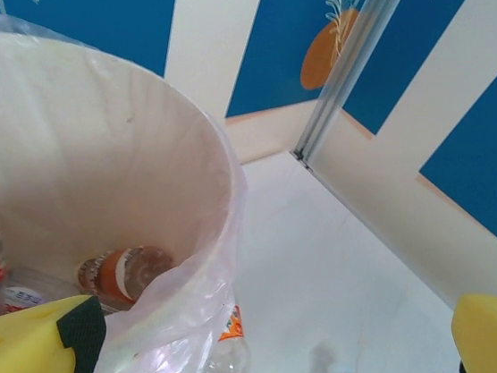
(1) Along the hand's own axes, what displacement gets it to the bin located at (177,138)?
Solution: 0.085 m to the left; 0.026 m down; 0.222 m forward
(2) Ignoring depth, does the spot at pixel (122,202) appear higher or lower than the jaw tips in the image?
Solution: Higher
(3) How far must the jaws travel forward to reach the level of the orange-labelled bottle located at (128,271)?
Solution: About 0.196 m
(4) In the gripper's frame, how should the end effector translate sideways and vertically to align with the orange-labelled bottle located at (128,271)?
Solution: 0.141 m to the left; 0.152 m down
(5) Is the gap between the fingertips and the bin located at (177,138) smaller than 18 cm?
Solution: No
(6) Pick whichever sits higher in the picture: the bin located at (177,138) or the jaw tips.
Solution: The bin located at (177,138)
